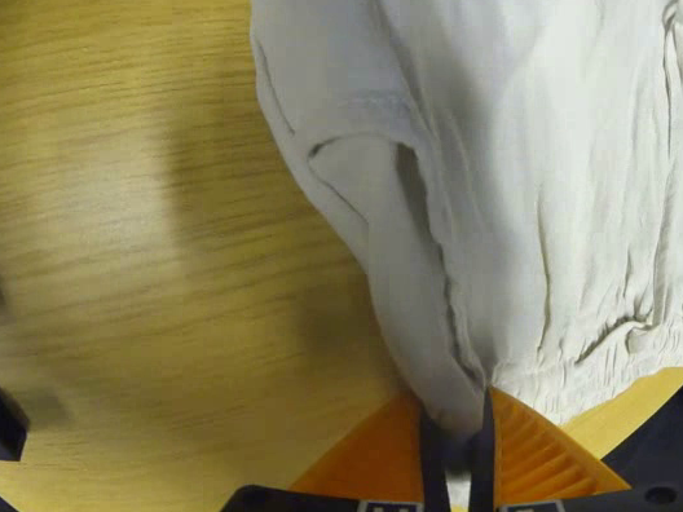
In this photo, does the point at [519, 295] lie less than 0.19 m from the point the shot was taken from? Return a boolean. true
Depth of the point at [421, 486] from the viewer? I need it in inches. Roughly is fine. That's 3 in.
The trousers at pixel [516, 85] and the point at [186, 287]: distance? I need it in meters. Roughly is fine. approx 0.13 m
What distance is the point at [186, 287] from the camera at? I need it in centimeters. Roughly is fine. Around 11 cm.
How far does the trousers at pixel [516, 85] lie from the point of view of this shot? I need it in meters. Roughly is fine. Depth: 0.12 m.
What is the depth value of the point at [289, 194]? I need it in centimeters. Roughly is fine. It's about 11 cm away.
